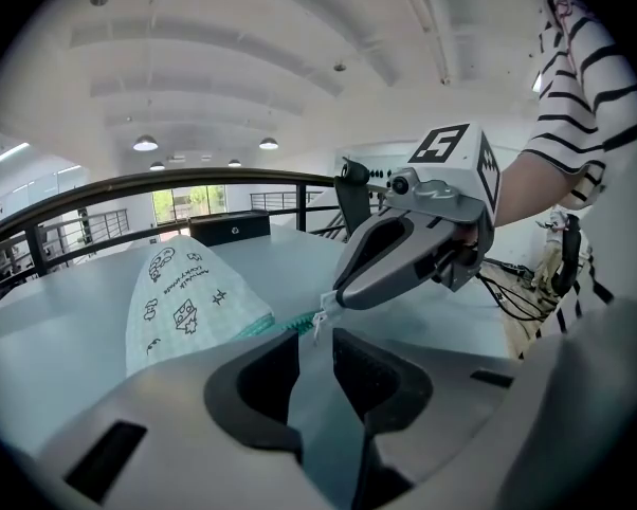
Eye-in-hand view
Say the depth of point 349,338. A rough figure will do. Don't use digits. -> nine centimetres
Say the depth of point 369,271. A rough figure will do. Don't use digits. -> twelve centimetres
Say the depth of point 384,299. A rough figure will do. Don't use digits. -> eleven centimetres
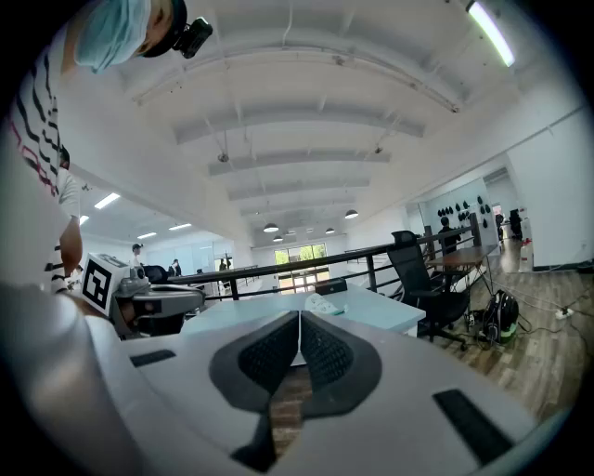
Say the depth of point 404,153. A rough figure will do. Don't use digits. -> three hundred thirty-three centimetres
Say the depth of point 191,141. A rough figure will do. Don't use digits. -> two hundred ten centimetres
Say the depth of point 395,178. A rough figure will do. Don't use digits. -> three hundred ninety centimetres
